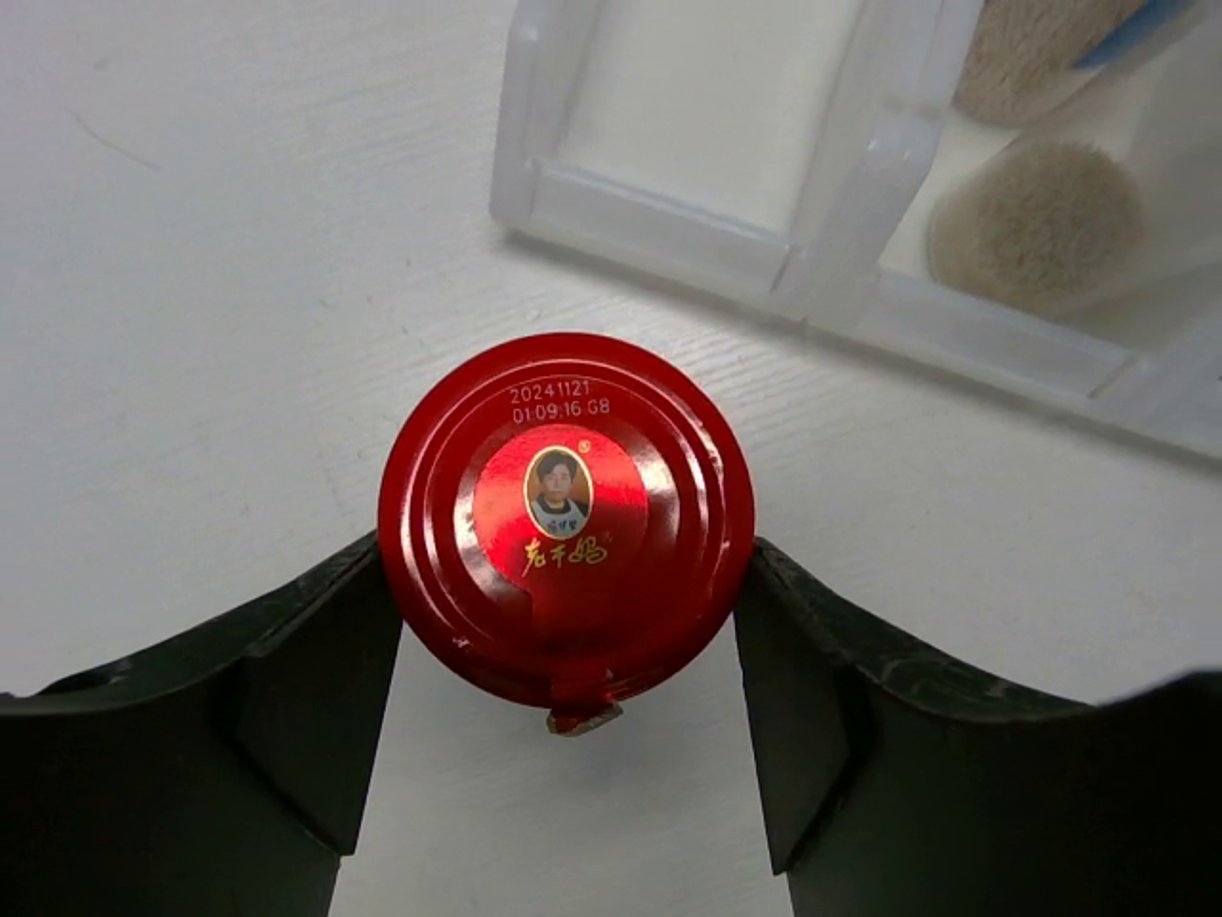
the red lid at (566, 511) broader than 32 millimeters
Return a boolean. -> True
